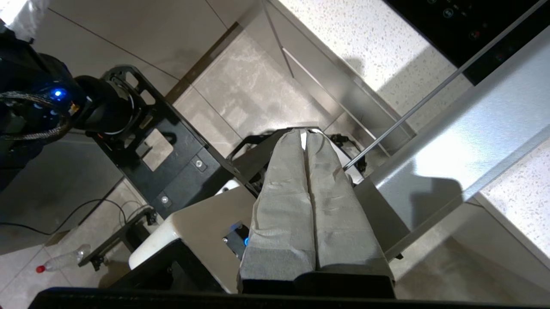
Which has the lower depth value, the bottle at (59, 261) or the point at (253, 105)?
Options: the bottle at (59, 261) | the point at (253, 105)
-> the point at (253, 105)
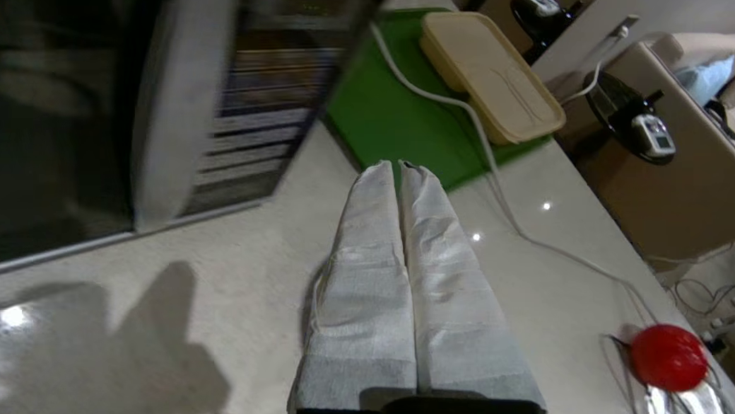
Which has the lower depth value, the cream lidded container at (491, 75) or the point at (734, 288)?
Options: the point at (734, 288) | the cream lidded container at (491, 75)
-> the cream lidded container at (491, 75)
